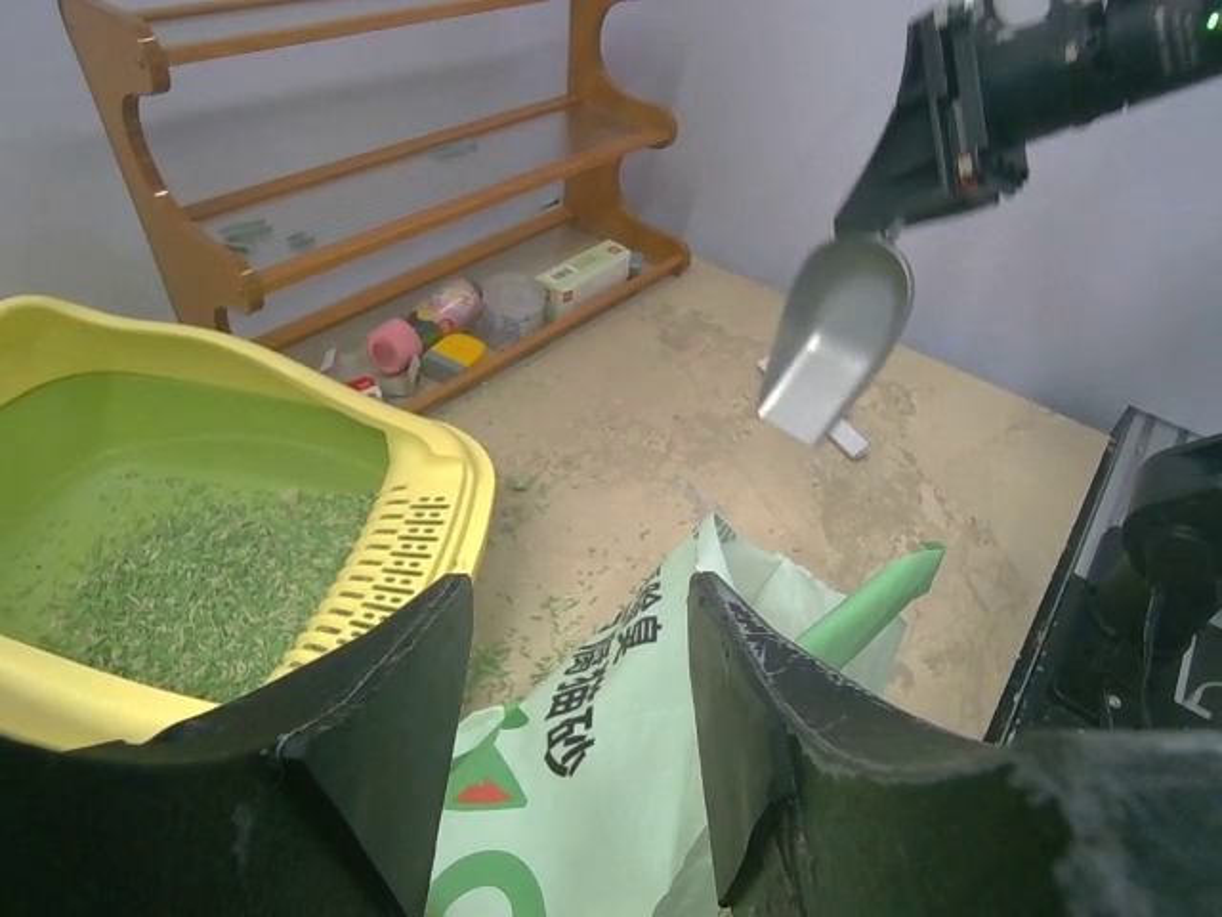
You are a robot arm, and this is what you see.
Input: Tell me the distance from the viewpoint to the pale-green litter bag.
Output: approximately 26.3 centimetres
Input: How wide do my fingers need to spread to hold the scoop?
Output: approximately 7.7 centimetres
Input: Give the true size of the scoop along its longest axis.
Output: approximately 13.4 centimetres
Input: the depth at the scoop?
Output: approximately 48.9 centimetres
